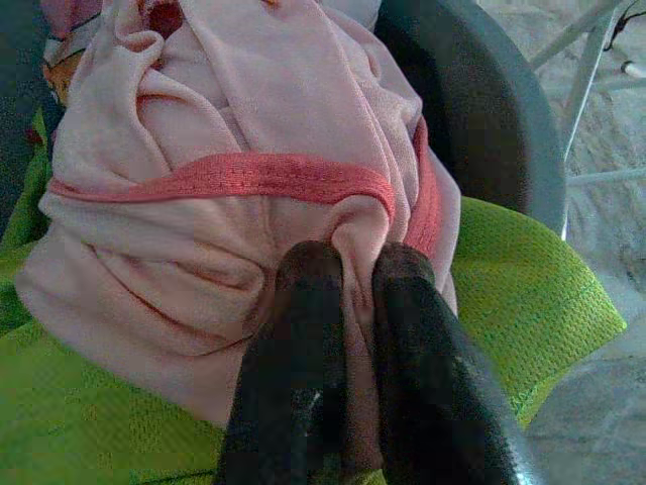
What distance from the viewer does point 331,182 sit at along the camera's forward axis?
0.10 metres

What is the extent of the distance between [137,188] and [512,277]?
0.10 m

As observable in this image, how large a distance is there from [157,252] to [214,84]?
5.4 centimetres

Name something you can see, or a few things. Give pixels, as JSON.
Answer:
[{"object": "green mesh cloth", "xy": [525, 294]}]

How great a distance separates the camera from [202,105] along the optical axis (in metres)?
0.11

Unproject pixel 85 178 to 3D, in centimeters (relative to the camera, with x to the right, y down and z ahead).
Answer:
(-6.6, -1.8, 11.2)

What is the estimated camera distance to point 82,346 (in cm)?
10.1

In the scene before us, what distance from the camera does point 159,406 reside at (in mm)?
97

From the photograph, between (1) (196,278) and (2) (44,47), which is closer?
(1) (196,278)

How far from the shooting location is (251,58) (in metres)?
0.12

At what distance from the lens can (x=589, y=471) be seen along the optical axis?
0.58m

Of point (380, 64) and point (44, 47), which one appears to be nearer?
point (380, 64)

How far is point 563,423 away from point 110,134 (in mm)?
710

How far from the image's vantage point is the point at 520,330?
0.10 m

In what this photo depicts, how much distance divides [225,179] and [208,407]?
0.174 feet

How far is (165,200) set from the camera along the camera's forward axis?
10.0cm

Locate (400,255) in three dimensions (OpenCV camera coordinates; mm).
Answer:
(16, 2, 88)

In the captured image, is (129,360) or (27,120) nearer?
(129,360)
